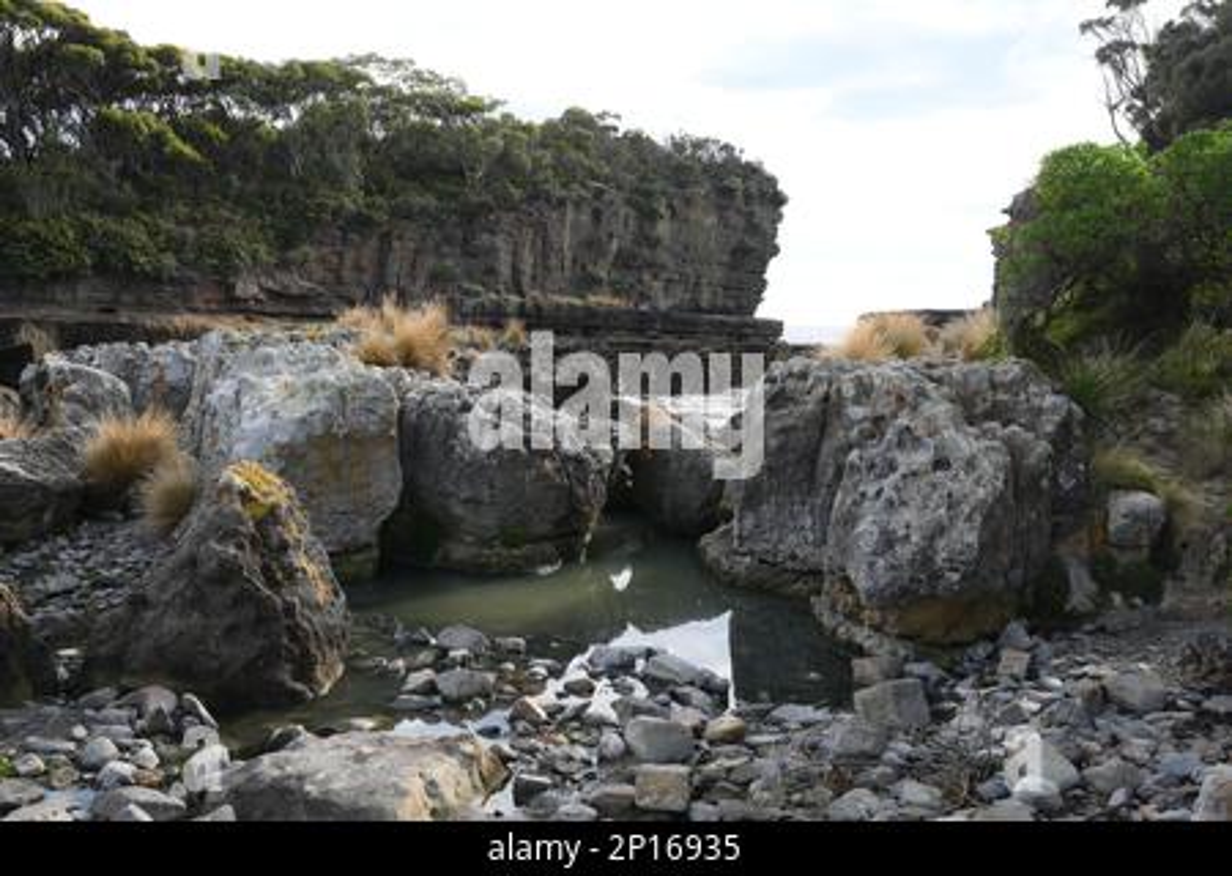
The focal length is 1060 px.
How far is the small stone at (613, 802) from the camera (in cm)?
465.6
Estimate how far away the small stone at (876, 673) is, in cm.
673.0
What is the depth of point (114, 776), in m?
4.797
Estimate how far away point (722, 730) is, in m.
5.570
